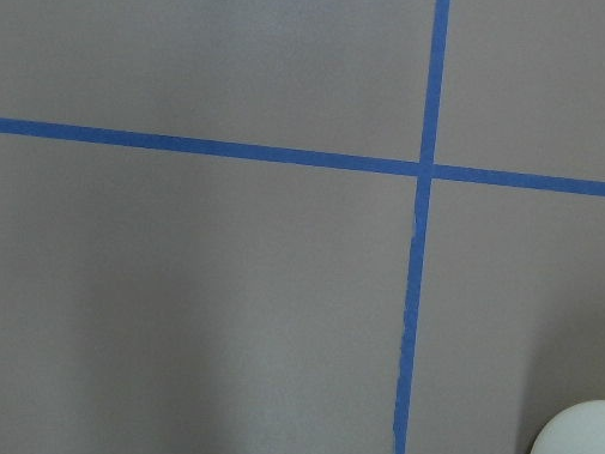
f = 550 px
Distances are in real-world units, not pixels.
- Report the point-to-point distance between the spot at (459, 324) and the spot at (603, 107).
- 18.3 cm
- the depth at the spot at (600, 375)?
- 39.8 cm
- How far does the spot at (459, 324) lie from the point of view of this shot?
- 38.9 cm
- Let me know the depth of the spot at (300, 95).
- 37.6 cm
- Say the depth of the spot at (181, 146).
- 37.1 cm
